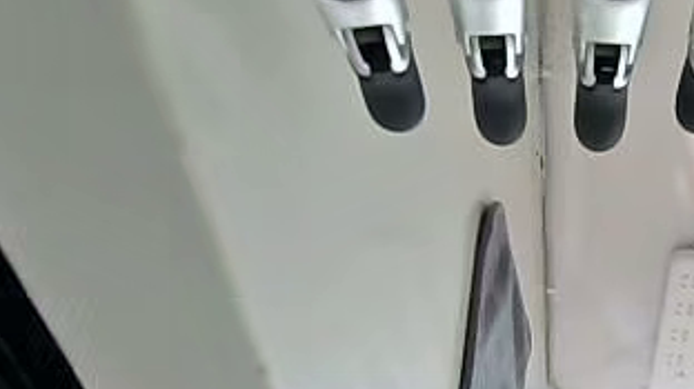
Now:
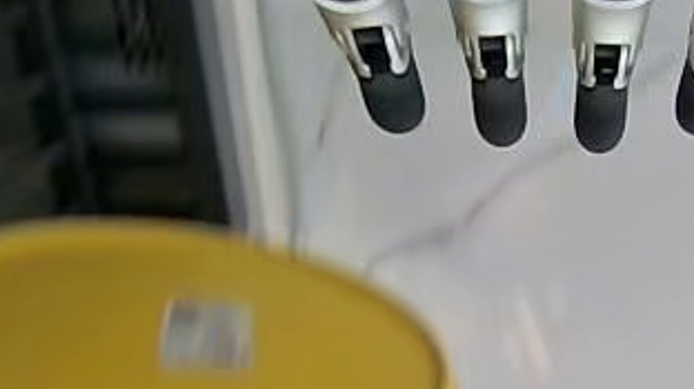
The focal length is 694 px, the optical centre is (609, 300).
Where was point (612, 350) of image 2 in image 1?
out of view
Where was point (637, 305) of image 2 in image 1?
out of view
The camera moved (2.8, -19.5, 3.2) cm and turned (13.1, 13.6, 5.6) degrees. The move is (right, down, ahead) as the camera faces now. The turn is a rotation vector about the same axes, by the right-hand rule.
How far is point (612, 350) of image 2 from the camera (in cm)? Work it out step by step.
Same point in image 1: out of view, so can't triangulate
Depth ≈ 66.3 cm
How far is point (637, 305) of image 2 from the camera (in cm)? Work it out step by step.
Same point in image 1: out of view, so can't triangulate
Depth ≈ 65.1 cm
